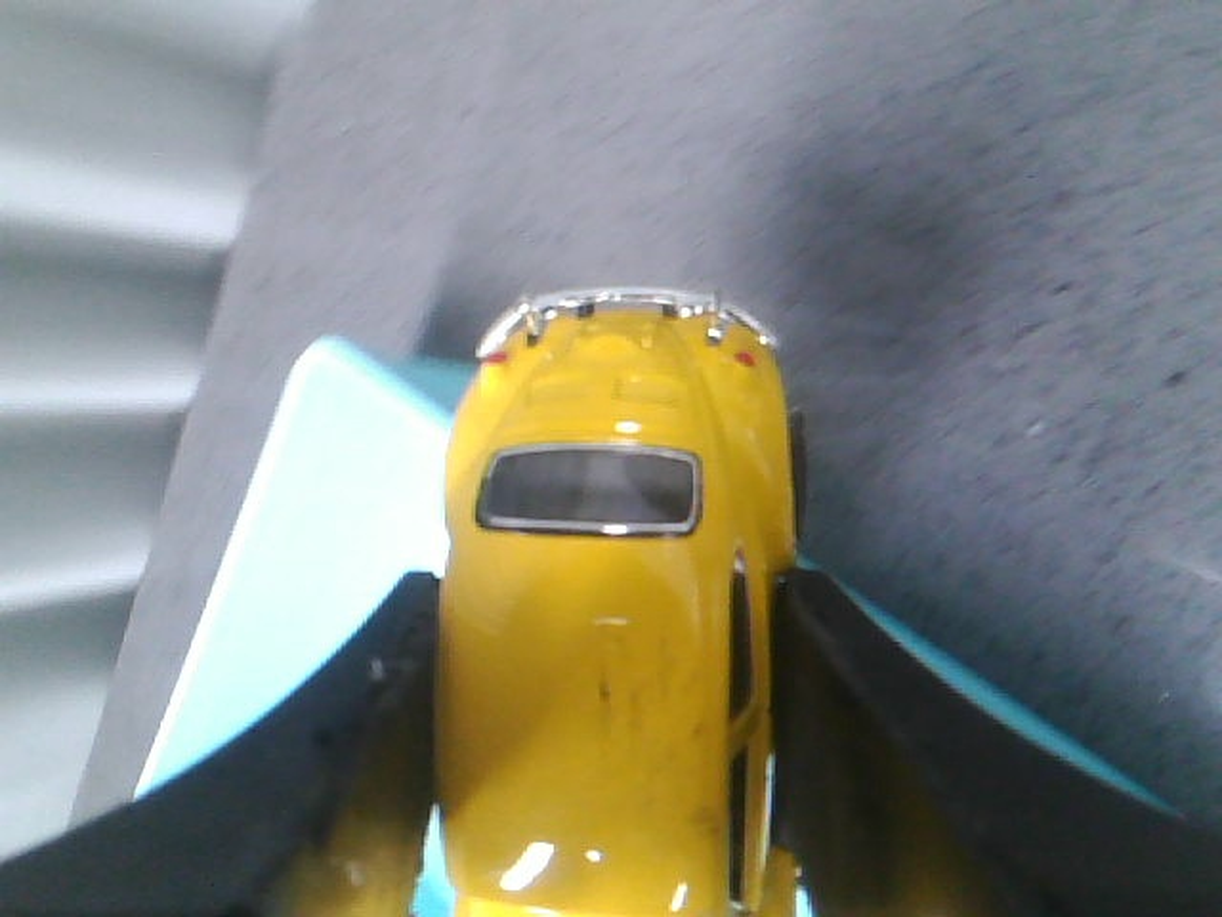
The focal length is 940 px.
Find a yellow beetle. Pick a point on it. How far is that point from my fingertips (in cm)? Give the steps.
Where the fingertips would meet: pixel (609, 688), depth: about 11.6 cm
Yellow beetle: pixel (621, 476), depth: about 10.3 cm
Ahead = object depth - fingertip depth = 10.3 - 11.6 = -1.3 cm
Right of the fingertips: about 0.1 cm
Down from the fingertips: about -2.7 cm
Distance = sqrt(ahead^2 + right^2 + down^2) = sqrt((-1.3)^2 + 0.1^2 + (-2.7)^2) = 3.0 cm
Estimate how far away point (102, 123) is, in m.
0.390
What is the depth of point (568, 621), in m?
0.098
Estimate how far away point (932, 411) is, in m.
0.301
